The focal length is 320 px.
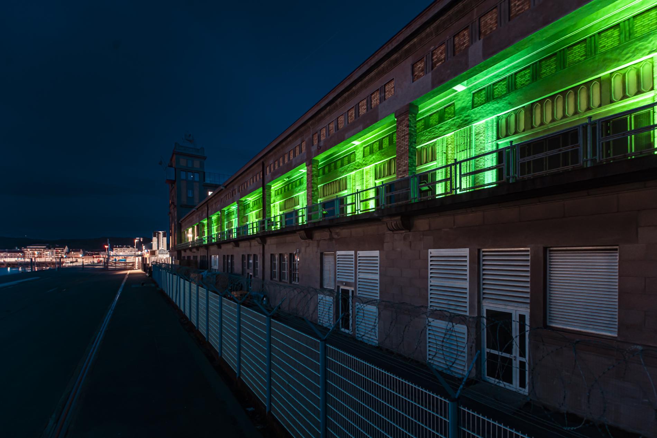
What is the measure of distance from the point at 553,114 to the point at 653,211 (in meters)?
4.97

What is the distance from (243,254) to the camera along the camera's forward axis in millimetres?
31078

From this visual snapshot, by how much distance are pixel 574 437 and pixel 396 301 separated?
264 inches

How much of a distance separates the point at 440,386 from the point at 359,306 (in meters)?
6.92

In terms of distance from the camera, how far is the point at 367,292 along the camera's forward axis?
1388 cm

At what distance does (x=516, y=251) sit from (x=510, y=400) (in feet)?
12.0

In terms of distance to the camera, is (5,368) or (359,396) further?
(5,368)

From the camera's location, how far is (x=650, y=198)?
6270 millimetres

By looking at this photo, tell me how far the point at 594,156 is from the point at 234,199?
36.2 metres

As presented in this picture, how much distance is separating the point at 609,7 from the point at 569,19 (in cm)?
85

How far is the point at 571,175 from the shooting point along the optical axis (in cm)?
677

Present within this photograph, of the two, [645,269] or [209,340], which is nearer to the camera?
[645,269]

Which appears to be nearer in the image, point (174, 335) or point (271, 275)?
point (174, 335)

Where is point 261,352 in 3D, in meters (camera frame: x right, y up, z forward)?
(-1.51, -3.00, 7.27)

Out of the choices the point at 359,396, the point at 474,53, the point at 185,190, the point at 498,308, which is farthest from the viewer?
the point at 185,190

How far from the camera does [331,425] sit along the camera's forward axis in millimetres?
4957

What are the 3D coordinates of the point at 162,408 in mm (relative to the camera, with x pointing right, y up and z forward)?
(-3903, -4450, 7578)

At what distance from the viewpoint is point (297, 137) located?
923 inches

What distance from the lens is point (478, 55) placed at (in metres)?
10.8

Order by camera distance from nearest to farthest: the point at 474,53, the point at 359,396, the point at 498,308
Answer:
the point at 359,396, the point at 498,308, the point at 474,53

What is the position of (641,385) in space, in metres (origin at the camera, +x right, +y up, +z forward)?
(5.99, -3.18, 6.19)

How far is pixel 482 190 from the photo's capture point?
27.7ft

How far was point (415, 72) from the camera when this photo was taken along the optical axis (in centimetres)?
1336
